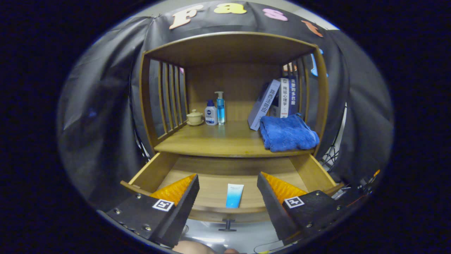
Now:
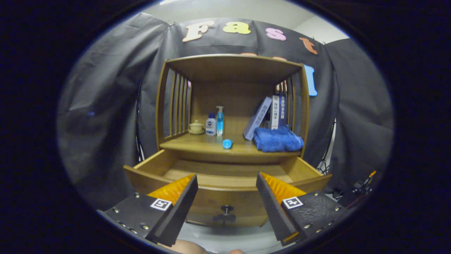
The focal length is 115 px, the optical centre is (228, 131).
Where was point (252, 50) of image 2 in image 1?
[251, 29]
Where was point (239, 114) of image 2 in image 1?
[242, 98]
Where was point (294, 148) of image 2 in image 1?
[308, 146]
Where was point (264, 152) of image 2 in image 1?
[273, 152]
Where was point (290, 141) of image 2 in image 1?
[304, 138]
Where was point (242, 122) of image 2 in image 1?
[246, 107]
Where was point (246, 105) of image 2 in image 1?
[250, 88]
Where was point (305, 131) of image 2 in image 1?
[321, 126]
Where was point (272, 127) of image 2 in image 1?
[282, 115]
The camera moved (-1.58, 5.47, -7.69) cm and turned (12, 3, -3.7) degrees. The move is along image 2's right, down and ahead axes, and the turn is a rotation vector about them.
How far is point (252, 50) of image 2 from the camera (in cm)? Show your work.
Same point in image 1: (251, 29)
Lens distortion: too large to triangulate
Estimated depth ~ 63.7 cm
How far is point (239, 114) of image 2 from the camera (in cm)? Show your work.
Same point in image 1: (242, 98)
Lens distortion: too large to triangulate
Estimated depth ~ 70.3 cm
